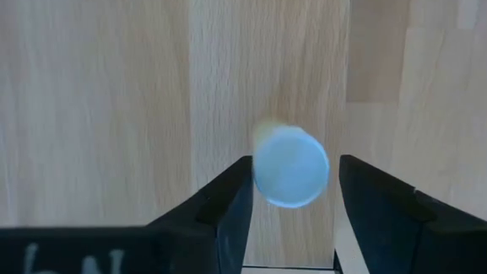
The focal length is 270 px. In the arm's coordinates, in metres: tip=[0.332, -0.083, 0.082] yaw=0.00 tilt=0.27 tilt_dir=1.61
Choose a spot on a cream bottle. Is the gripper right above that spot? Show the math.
Cream bottle: pixel (290, 166)
Spot straight below the gripper: (294, 171)
Offset right in the picture ≈ -0.002 m
Offset up in the picture ≈ 0.005 m
Picture right, in the arm's axes = (cos(yaw), sin(yaw)) = (cos(0.00), sin(0.00)) = (1.000, 0.000)
Picture up, in the arm's axes = (-sin(yaw), cos(yaw)) = (0.000, 1.000)
Move = offset right * picture right + offset up * picture up = -0.002 * (1.000, 0.000) + 0.005 * (0.000, 1.000) = (-0.002, 0.005) m
New position = tip + move = (0.332, -0.083) + (-0.002, 0.005) = (0.330, -0.078) m
Length of the move = sqrt((-0.002)^2 + 0.005^2) = 0.005 m
Lined up (within 0.02 m)? 0.005 < 0.02, so yes
